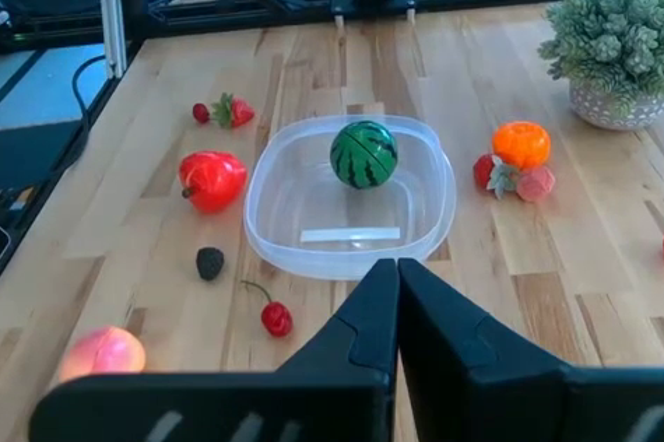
> If a reach ended at the green striped melon ball instead of the pink peach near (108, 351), which way must the arm go to fix it, left or right?
left
> Suppose two copies of the pink peach slid sideways at the same speed in opposite directions. Which way, left or right, is the one that exits the photo last going?
right
> Looking from the bottom of the picture upward, is the pink peach seen earlier than the green striped melon ball?
yes
